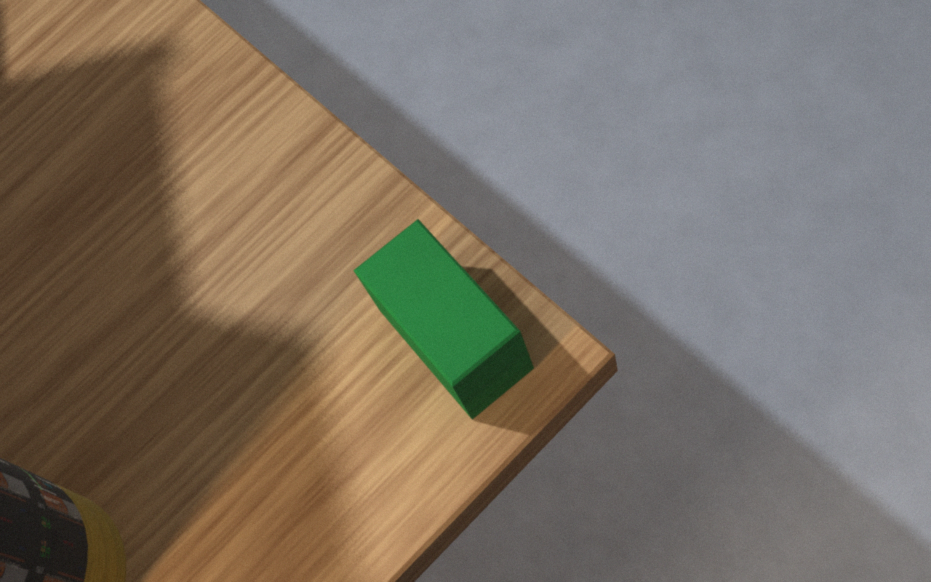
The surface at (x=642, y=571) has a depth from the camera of 1.347 m.
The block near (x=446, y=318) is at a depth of 0.523 m.
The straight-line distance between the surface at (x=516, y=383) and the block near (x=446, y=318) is 0.061 m.
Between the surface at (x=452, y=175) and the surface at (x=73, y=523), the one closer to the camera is the surface at (x=73, y=523).
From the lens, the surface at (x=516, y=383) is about 0.562 m away.
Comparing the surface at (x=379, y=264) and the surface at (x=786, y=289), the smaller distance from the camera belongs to the surface at (x=379, y=264).
